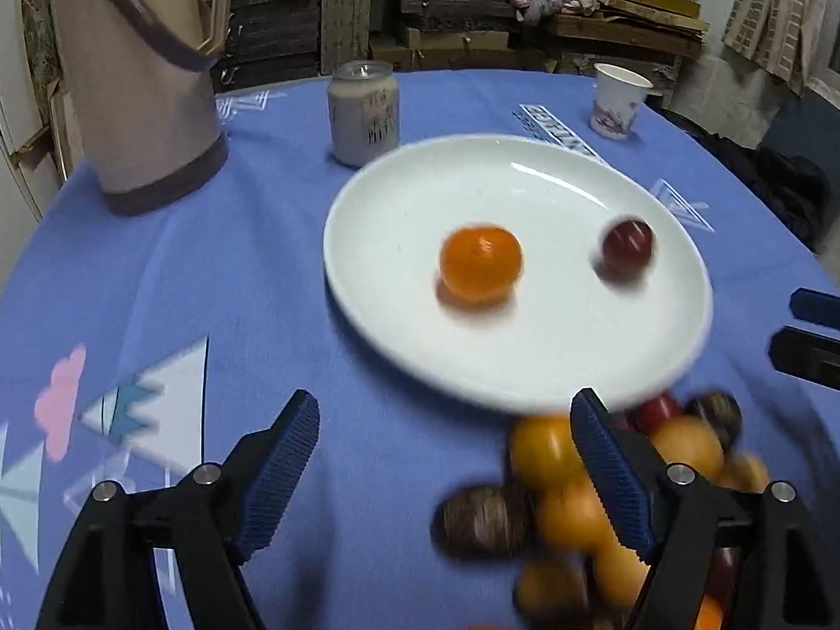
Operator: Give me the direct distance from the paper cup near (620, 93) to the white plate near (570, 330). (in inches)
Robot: 13.2
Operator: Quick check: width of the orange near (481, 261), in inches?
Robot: 1.8
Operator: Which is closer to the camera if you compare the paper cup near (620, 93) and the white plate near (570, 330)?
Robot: white plate
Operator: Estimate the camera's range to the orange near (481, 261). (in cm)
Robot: 20.9
